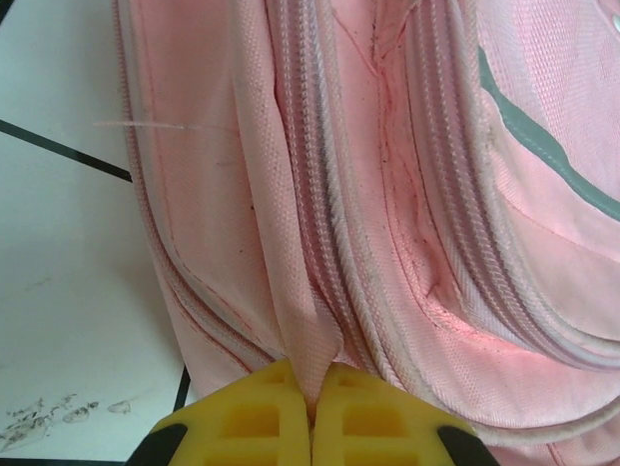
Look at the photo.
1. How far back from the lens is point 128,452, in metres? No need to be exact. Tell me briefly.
0.13 m from the camera.
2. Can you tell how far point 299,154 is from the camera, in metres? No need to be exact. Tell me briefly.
Its depth is about 0.08 m.
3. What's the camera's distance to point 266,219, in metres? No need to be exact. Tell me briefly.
About 0.08 m from the camera.
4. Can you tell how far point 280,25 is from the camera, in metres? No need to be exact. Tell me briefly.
It's roughly 0.07 m from the lens.
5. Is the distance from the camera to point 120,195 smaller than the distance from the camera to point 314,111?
no
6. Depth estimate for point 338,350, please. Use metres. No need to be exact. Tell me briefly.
0.08 m from the camera.
